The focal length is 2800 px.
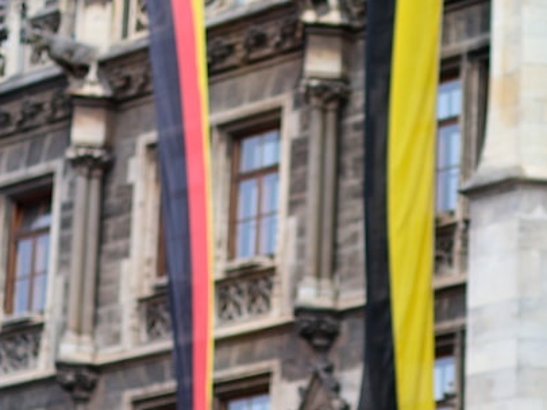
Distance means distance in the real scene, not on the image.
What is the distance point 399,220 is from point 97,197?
6.29m

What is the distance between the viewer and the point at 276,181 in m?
29.3

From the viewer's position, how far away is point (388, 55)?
84.7 feet

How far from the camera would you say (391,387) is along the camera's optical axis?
25063mm

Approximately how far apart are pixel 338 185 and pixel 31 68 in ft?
17.7

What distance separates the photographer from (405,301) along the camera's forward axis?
2528 centimetres

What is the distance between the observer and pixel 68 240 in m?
31.0

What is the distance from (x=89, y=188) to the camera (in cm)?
3095

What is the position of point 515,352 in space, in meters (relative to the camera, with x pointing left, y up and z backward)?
(-2.11, -1.29, -24.46)

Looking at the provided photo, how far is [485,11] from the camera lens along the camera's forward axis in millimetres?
27254

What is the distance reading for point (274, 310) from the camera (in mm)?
28499

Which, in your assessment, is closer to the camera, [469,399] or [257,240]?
[469,399]

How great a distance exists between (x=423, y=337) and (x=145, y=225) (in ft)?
19.2

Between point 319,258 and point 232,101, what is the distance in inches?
105

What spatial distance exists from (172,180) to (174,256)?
2.61 feet

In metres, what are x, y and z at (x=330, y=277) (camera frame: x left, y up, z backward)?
(-0.57, -0.72, -27.94)

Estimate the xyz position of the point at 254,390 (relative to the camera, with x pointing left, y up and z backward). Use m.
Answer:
(0.19, -1.89, -28.57)

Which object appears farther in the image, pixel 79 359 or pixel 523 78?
pixel 79 359

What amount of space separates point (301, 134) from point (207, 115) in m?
1.06

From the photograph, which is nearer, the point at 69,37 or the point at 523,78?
the point at 523,78

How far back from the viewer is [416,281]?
83.4ft
